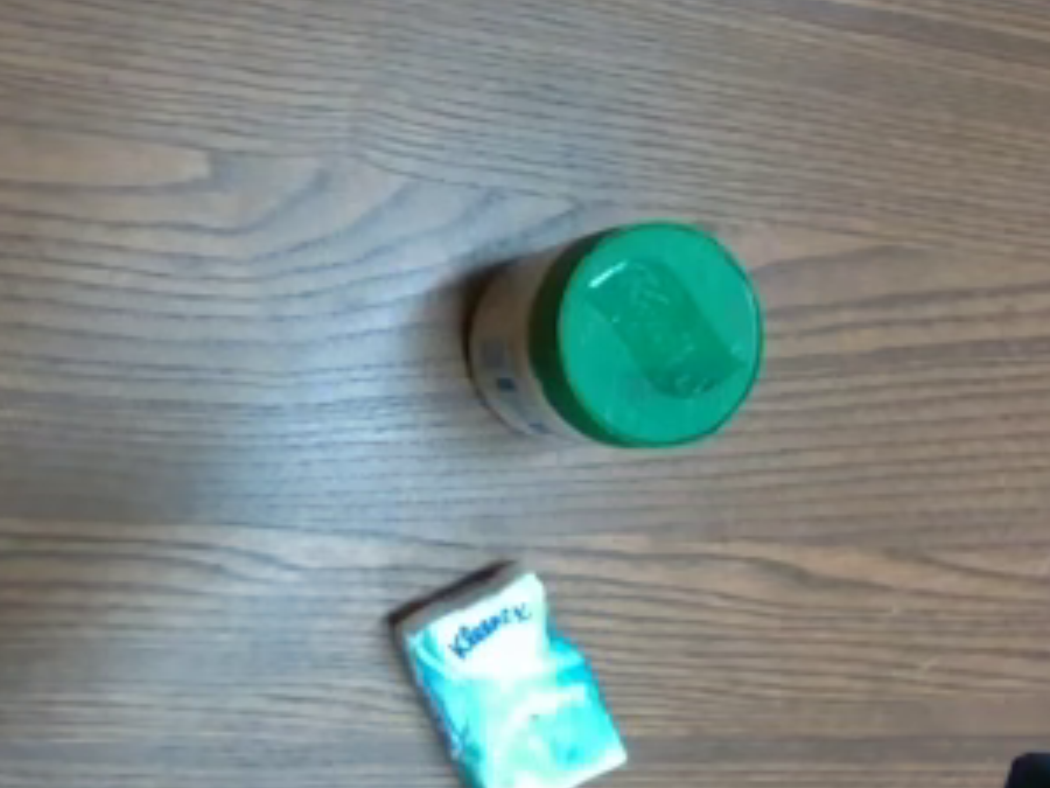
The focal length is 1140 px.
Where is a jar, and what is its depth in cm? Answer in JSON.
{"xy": [621, 320], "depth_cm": 32.1}
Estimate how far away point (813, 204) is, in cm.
43.7
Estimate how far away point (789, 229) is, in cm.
43.4
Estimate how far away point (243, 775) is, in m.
0.377
